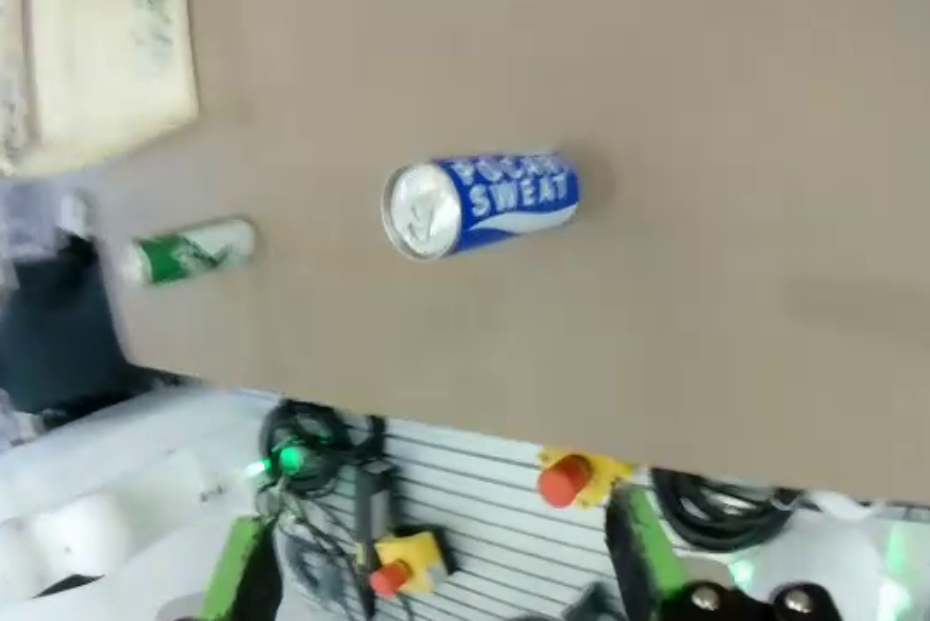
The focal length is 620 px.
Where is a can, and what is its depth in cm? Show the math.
Position in the image: (448, 206)
Opposite edges: (468, 155), (491, 242)
Size in the image = √((491 - 468)² + (242 - 155)²) = 90 px
Actual size ≈ 4.7 cm
Depth = focal length × actual size / size in the image = 620 × 4.7 / 90 = 32.4 cm
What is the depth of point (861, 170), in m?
0.282
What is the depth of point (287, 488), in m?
0.877
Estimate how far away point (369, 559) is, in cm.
83.1
